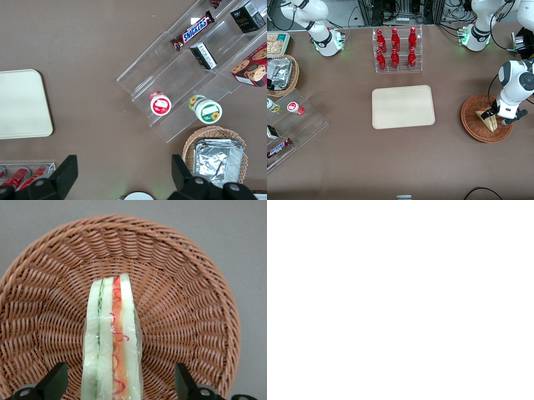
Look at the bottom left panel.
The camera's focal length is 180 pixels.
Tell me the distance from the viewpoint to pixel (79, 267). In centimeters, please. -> That's 24.4 centimeters.
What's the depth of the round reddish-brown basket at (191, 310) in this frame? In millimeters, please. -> Estimated at 248 millimeters.
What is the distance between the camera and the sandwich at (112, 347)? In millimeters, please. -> Its depth is about 157 millimeters.
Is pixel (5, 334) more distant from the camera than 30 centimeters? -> no
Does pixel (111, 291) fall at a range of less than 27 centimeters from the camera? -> yes
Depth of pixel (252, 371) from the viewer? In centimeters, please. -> Its depth is about 27.0 centimeters.
